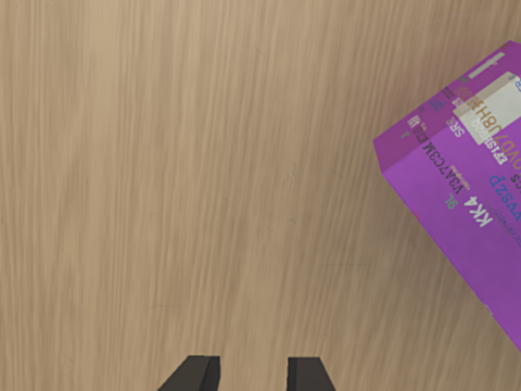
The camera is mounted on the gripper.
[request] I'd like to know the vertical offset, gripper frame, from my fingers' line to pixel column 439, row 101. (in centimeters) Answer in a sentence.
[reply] In the end effector's frame, pixel column 439, row 101's up/down displacement from the approach line is 2.5 cm up.
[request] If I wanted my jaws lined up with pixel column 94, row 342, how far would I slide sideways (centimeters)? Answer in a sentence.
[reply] Centering the tool tip on pixel column 94, row 342 calls for a sideways translation of 10.3 cm to the left.
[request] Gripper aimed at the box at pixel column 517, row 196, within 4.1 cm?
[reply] Nope
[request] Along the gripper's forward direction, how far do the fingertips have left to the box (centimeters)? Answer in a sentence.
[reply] The approach-axis offset between the TCP and the box is 12.7 cm.
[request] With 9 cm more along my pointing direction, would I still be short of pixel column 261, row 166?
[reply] Yep
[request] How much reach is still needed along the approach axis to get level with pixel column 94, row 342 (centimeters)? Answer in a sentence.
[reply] The gripper's remaining advance to be level with pixel column 94, row 342 is 19.0 cm.
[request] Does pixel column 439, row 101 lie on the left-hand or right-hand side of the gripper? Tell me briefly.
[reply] Pixel column 439, row 101 lies to the gripper's right.
